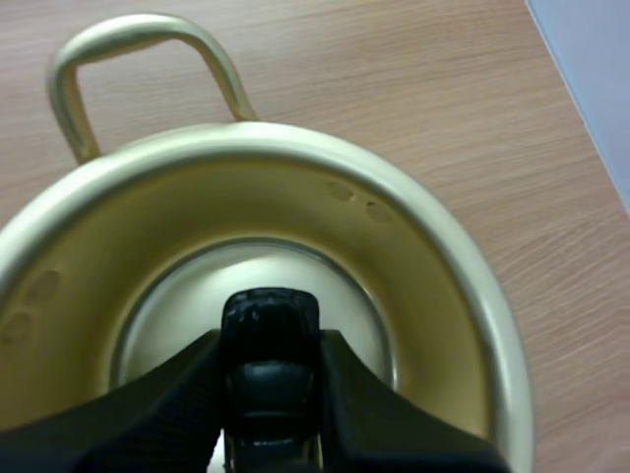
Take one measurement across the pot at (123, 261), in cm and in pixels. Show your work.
True size ~ 13.8 cm
Opposite edges: (16, 216), (481, 255)
Apparent size = sqrt((481 - 16)**2 + (255 - 216)**2) = 467 px
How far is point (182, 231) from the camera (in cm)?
15.6
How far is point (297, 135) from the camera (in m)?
0.125
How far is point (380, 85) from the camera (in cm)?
21.3
